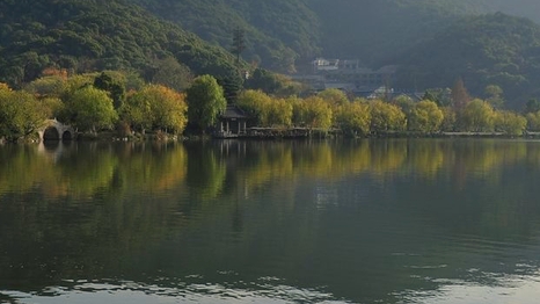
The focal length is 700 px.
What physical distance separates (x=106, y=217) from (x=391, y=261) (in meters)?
14.5

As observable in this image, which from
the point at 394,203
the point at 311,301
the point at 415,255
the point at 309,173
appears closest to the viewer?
the point at 311,301

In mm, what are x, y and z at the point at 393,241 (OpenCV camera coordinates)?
(5243, 3868, 30802)

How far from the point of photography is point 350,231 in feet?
109

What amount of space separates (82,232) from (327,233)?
10927 millimetres

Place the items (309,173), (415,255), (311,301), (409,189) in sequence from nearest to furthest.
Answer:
(311,301)
(415,255)
(409,189)
(309,173)

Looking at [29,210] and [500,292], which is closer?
[500,292]

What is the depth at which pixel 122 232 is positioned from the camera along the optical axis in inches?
1180

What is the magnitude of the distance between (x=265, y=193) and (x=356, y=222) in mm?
12197

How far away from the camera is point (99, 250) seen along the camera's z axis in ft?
86.5

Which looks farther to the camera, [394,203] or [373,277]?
[394,203]

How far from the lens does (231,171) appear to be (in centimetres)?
6397

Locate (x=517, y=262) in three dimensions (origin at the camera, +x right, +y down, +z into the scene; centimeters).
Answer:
(929, 420, 2764)

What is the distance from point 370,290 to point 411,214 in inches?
710

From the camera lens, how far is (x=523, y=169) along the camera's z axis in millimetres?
74293

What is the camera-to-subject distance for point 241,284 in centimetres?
2216

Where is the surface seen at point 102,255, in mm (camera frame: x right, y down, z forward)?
(-6195, 3847, 25411)

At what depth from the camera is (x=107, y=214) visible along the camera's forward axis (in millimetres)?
34968

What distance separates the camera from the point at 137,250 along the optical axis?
87.4ft

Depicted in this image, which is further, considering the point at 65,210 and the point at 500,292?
the point at 65,210

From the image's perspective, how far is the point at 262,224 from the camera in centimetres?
3415

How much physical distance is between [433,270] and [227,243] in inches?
326

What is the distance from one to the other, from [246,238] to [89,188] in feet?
63.2
